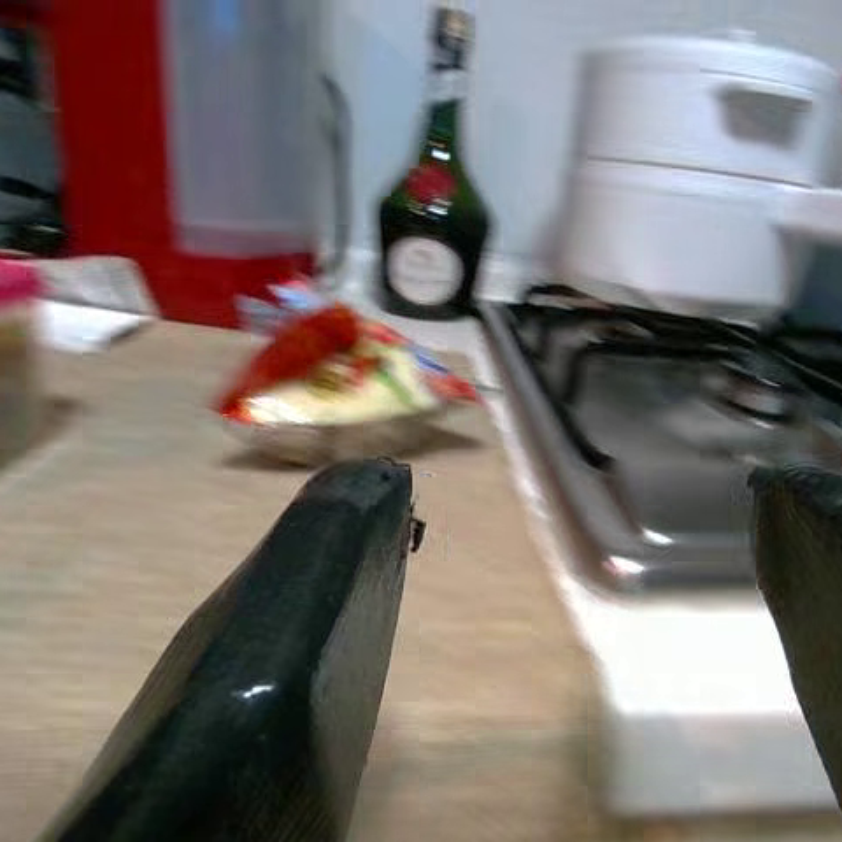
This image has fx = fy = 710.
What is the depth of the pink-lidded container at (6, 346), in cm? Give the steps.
Physical size ≈ 7.1 cm
Edges: (6, 260), (6, 462)
Size in pixels = 462 - 260 = 202 px
Depth = focal length × physical size / size in pixels = 710 × 7.1 / 202 = 25.0 cm
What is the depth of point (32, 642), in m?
0.169
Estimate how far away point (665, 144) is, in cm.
46.9
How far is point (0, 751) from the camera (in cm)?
14.8
